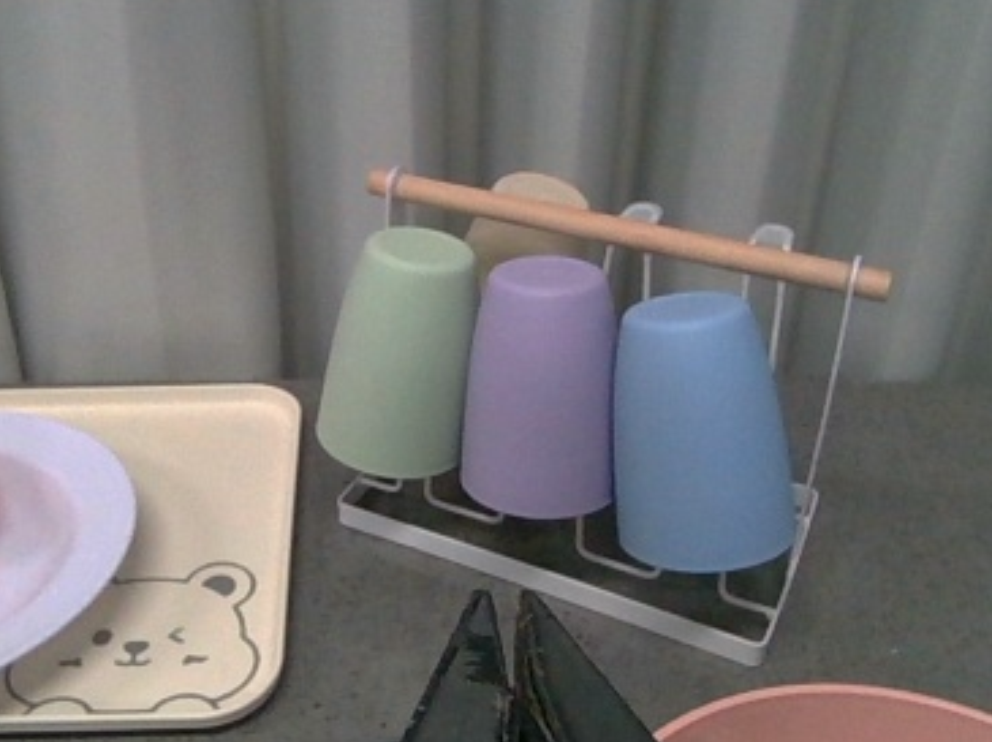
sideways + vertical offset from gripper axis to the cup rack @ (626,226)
105 mm to the right, 129 mm down

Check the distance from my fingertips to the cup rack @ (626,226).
442 mm

